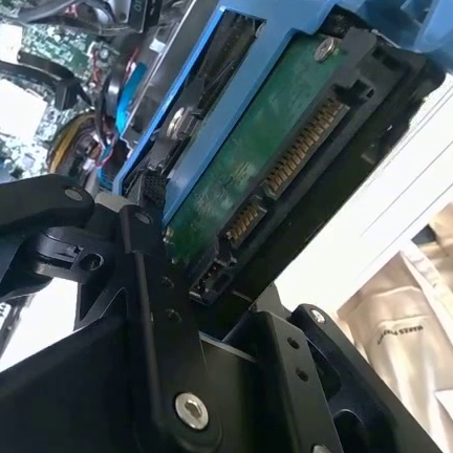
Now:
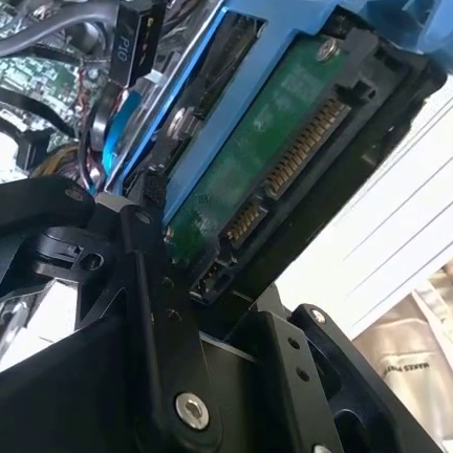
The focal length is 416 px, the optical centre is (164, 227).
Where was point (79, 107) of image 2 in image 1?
[92, 84]
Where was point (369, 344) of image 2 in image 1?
[366, 310]
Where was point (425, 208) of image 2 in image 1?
[405, 169]
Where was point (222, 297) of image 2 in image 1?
moved
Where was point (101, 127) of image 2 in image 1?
[115, 90]
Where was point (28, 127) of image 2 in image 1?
[49, 104]
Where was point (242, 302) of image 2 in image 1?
on the gripper
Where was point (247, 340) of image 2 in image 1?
on the gripper
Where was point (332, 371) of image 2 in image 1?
on the gripper
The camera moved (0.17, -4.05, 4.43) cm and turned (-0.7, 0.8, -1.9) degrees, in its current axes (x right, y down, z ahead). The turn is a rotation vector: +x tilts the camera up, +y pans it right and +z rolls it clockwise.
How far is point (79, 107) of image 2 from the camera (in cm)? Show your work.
Same point in image 1: (92, 84)
Lens distortion: small
Without the rotation = (92, 84) rotated by (0.7, -0.8, 1.9) degrees = (91, 76)
Parallax in y = 76 − 107 = -31 px
Pixels from centre = 76 − 227 = -151 px
Depth = (focal length × move down − pixels from centre × move ahead) ÷ parallax = (416 × (-4.05) − (-151) × 4.43) ÷ (-31) = (-1684.8 − (-668.93)) ÷ (-31) = -1015.87 ÷ (-31) = 32.8 cm
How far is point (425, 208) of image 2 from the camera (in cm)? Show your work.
Same point in image 1: (405, 169)
Lens distortion: small
Without the rotation = (405, 169) rotated by (0.7, -0.8, 1.9) degrees = (400, 172)
Parallax in y = 172 − 208 = -36 px
Pixels from centre = 172 − 227 = -55 px
Depth = (focal length × move down − pixels from centre × move ahead) ÷ parallax = (416 × (-4.05) − (-55) × 4.43) ÷ (-36) = (-1684.8 − (-243.65)) ÷ (-36) = -1441.15 ÷ (-36) = 40.0 cm
